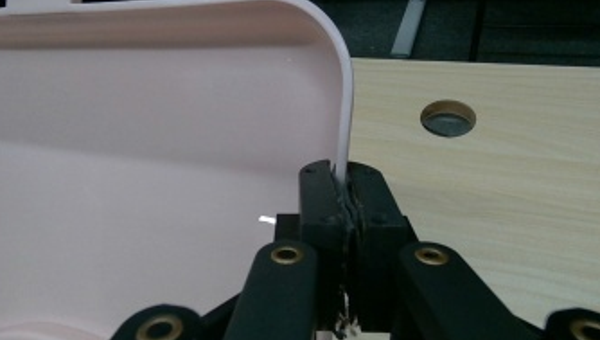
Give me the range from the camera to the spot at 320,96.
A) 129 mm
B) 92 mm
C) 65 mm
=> A
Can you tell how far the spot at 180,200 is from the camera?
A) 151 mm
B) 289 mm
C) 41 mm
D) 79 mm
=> A
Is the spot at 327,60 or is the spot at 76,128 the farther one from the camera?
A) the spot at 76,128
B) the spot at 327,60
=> A
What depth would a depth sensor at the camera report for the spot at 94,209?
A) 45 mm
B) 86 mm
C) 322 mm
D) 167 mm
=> D
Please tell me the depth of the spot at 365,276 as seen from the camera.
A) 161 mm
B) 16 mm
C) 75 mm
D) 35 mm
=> C
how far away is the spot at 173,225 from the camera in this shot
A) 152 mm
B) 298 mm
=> A
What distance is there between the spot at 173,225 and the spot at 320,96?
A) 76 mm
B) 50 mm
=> A
